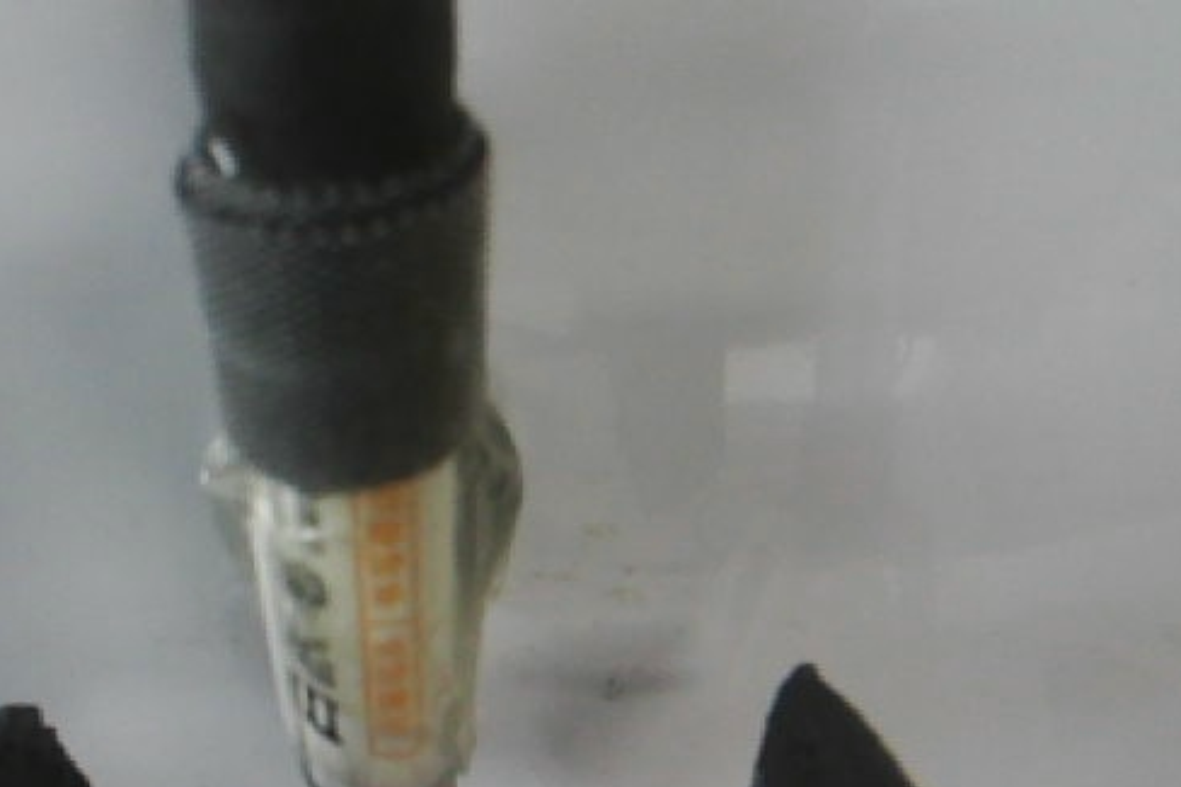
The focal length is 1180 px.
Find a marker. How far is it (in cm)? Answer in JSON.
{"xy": [361, 470], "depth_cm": 8.3}
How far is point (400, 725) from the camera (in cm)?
10.3
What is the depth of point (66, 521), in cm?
12.1
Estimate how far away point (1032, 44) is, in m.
0.09
